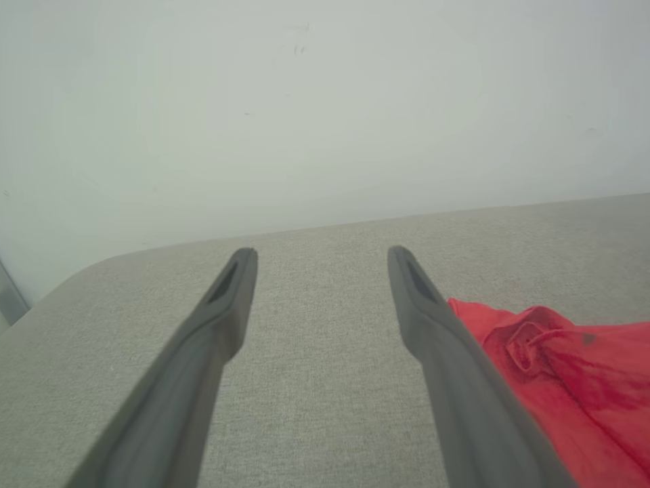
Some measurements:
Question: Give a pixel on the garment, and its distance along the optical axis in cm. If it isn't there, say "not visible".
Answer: (x=621, y=386), 17.3cm

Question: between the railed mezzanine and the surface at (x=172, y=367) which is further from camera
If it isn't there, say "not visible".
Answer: not visible

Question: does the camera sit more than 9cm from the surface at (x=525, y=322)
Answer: Yes.

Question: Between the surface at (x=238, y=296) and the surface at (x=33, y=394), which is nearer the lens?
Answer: The surface at (x=238, y=296).

